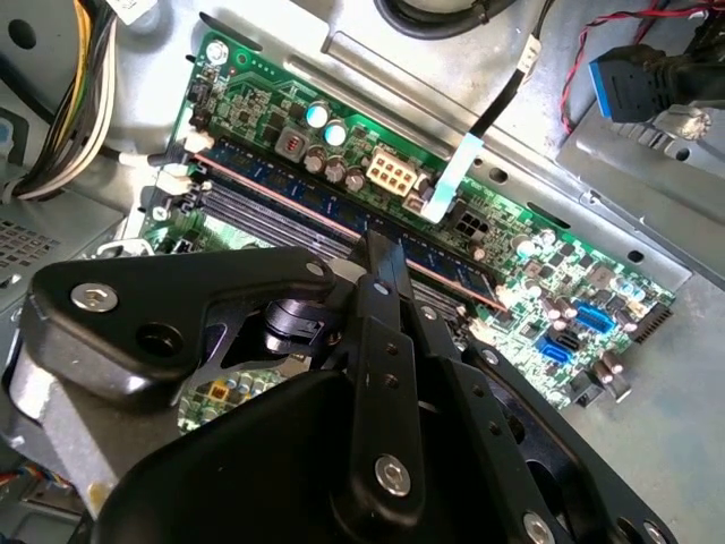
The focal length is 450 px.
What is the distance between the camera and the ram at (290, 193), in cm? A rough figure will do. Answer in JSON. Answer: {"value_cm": 16}
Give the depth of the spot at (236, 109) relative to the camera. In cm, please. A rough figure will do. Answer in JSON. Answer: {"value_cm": 18}
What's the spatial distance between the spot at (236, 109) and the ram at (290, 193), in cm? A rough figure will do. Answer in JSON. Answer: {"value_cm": 4}
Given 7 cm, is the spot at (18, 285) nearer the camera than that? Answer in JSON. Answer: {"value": false}
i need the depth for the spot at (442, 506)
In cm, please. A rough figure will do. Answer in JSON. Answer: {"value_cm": 7}
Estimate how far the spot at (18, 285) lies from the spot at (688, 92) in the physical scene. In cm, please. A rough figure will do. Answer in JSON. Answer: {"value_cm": 21}
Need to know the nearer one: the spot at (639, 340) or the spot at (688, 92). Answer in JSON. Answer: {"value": "spot at (688, 92)"}
